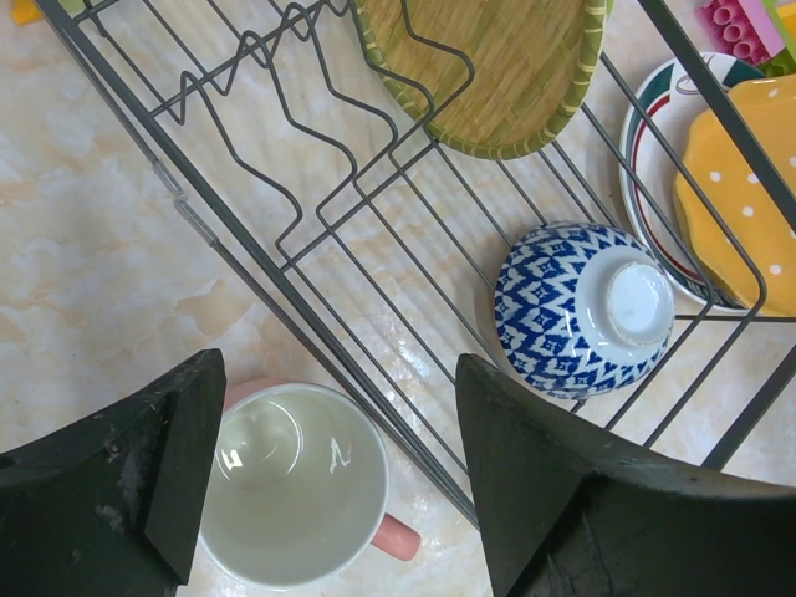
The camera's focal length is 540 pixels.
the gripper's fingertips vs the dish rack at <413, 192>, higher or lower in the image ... lower
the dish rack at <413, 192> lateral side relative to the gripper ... right
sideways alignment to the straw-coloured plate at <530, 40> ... right: 85 millimeters
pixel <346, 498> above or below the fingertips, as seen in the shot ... below
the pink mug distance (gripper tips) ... 137 millimeters
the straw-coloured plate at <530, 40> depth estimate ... 235 millimeters
